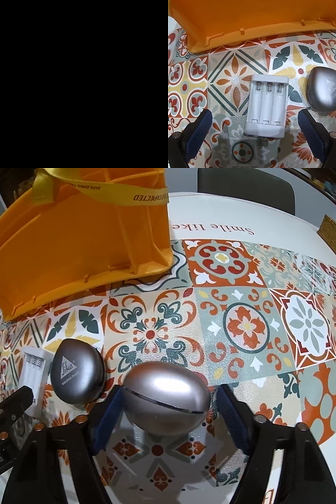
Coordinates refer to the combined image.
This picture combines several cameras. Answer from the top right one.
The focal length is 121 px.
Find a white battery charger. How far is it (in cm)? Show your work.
Position in the image: (266, 107)
Edge pixels: (248, 107), (286, 112)
Span in pixels = sqrt((286 - 248)^2 + (112 - 107)^2) = 38 px
True span: about 4.7 cm
Depth = focal length * true span / span in pixels = 121 * 4.7 / 38 = 15.0 cm
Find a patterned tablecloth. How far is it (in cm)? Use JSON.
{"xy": [236, 66], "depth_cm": 17.5}
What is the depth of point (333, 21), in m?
0.153
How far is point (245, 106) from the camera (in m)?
0.156
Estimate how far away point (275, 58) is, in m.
0.170
